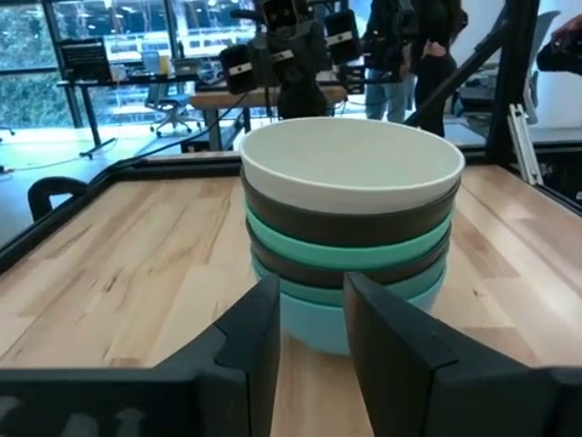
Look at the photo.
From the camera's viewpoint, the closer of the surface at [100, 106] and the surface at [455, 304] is the surface at [455, 304].
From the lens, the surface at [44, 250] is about 19.7 in away.
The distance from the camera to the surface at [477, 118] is 121.2 in.
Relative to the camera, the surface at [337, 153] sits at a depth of 12.9 in.
